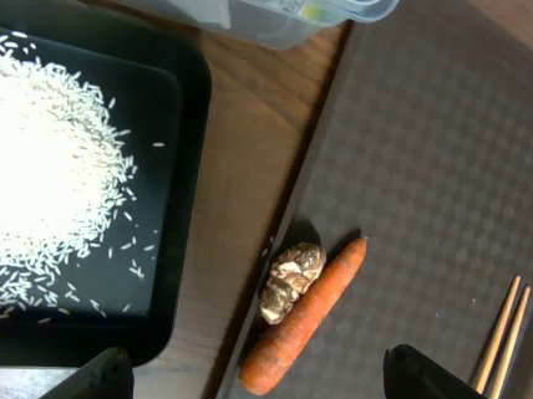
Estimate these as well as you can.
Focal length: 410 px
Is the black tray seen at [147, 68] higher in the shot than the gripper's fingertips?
Yes
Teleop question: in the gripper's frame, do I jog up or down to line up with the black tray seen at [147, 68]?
Up
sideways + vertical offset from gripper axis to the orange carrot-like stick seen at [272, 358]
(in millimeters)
Right 9 millimeters, down 125 millimeters
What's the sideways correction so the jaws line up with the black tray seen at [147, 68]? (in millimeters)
Left 68 millimeters
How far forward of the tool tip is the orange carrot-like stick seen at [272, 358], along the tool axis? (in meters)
Approx. 0.130 meters
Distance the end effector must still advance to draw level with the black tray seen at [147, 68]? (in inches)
Approx. 7.6 inches
